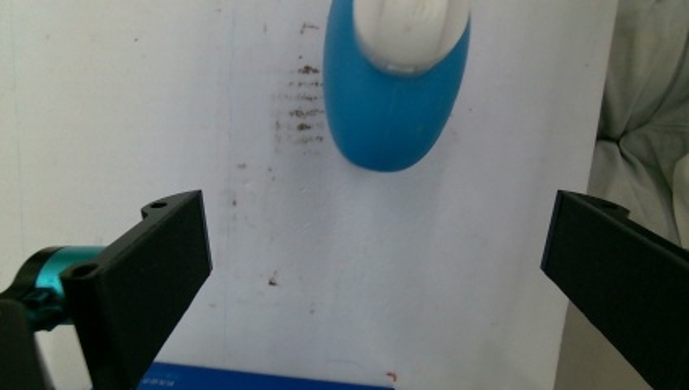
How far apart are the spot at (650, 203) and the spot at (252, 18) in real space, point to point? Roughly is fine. 46 centimeters
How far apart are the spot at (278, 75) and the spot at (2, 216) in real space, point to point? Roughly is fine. 27 centimeters
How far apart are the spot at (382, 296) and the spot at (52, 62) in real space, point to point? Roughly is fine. 33 centimeters
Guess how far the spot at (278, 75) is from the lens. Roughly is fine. 28 centimeters
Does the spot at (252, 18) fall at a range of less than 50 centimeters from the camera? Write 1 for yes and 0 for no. 1
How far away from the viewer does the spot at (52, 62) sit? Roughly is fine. 29 centimeters
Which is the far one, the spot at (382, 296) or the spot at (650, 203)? The spot at (650, 203)
